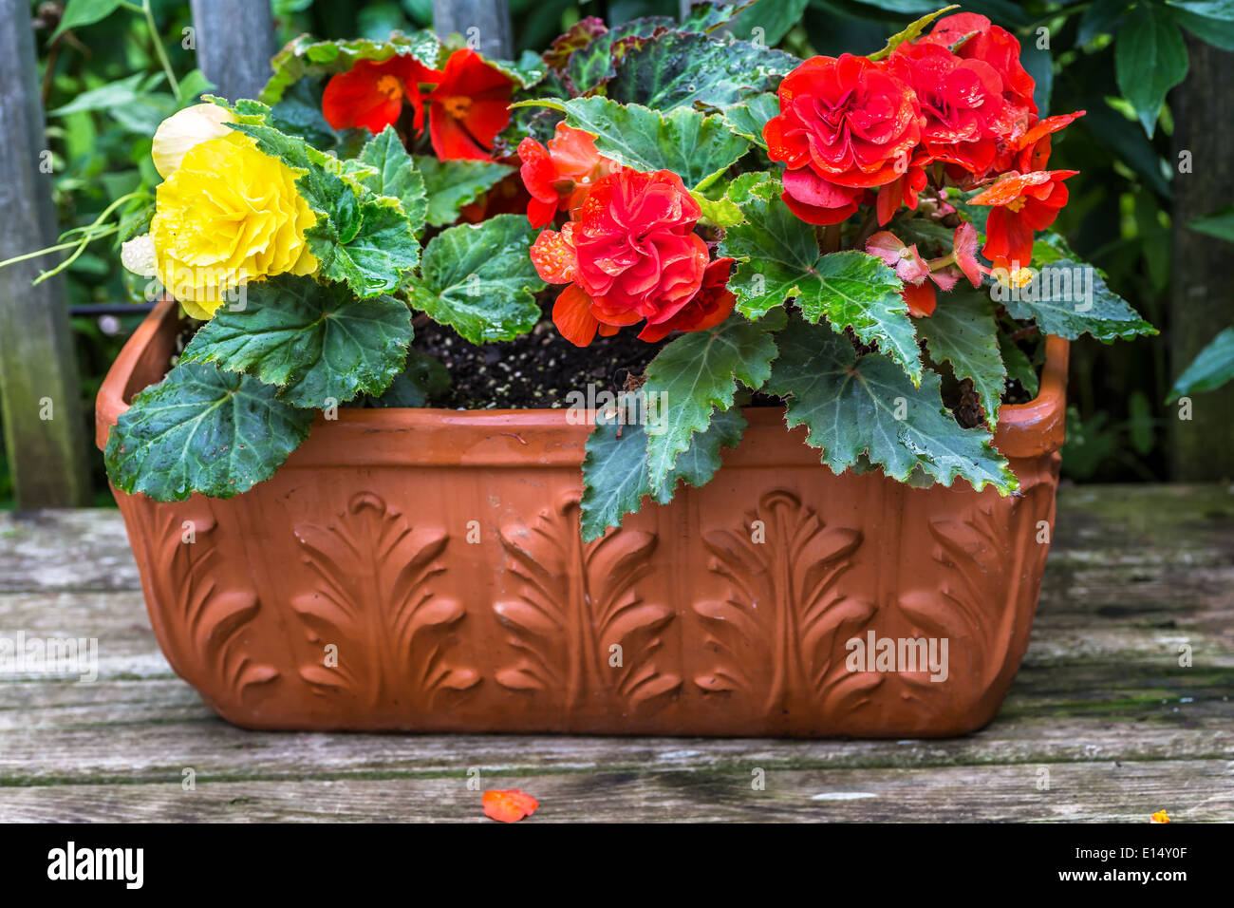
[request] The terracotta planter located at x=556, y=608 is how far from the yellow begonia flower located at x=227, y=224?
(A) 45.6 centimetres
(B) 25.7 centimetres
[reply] B
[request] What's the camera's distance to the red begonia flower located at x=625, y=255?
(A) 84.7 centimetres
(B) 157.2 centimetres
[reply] A
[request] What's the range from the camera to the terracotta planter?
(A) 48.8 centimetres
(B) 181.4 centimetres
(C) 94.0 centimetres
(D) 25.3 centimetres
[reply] C
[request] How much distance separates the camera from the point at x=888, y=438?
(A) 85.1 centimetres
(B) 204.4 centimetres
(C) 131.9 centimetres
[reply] A
